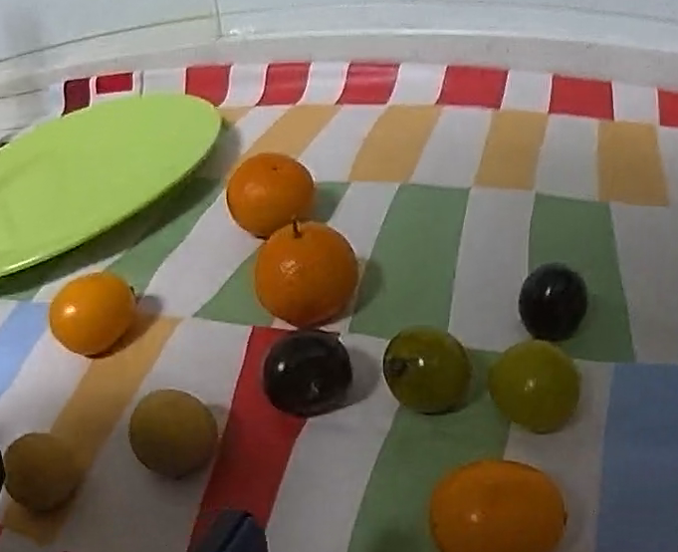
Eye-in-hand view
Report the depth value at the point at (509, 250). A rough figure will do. Roughly 10 in
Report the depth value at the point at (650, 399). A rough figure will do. Roughly 7 in
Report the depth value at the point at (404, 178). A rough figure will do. Roughly 13 in
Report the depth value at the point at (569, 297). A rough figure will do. Roughly 8 in
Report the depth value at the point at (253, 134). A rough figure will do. Roughly 16 in
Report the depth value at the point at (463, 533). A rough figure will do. Roughly 5 in
